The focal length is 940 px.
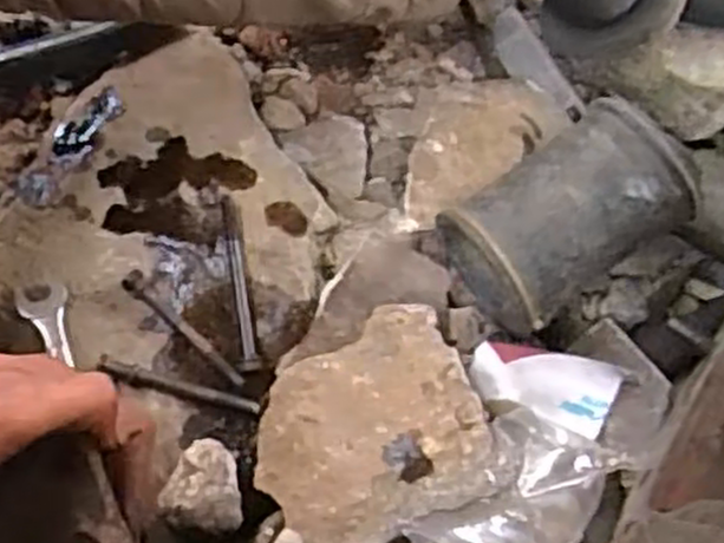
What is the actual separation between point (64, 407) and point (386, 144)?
0.30 meters

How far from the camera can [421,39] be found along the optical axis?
599 mm

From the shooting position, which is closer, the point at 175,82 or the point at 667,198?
the point at 667,198

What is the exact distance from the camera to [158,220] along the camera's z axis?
524mm

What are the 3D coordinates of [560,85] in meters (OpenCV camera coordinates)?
(0.121, -0.113, 0.576)

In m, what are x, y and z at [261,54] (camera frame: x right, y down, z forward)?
(-0.064, -0.138, 0.598)

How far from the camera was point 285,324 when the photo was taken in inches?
20.15

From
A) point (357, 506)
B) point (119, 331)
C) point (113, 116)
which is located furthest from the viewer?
point (113, 116)

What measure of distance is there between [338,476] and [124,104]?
259 millimetres

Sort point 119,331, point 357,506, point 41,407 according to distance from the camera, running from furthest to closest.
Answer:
1. point 119,331
2. point 357,506
3. point 41,407

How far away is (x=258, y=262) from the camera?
1.700 feet

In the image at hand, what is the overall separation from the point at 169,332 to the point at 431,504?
0.17 m

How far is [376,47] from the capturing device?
60.2cm

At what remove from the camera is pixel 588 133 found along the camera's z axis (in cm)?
48.1

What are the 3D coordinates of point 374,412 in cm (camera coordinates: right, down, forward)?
(0.6, 7.0, 46.6)

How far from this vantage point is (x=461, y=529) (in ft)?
1.50

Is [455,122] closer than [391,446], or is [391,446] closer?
[391,446]

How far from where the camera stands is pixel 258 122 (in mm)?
552

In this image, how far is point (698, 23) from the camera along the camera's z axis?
0.54m

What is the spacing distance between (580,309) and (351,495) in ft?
0.56

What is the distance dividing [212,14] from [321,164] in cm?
11.8

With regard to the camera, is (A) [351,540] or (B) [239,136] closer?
(A) [351,540]

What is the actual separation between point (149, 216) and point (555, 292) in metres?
0.23
